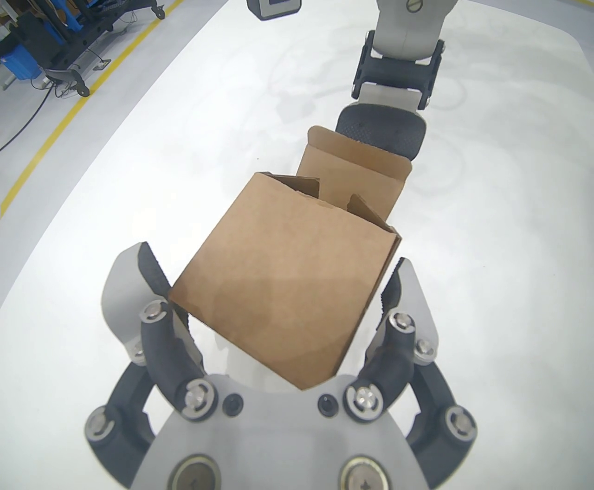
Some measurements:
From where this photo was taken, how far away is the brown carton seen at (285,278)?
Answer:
9.7cm
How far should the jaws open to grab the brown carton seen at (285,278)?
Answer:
7.8cm
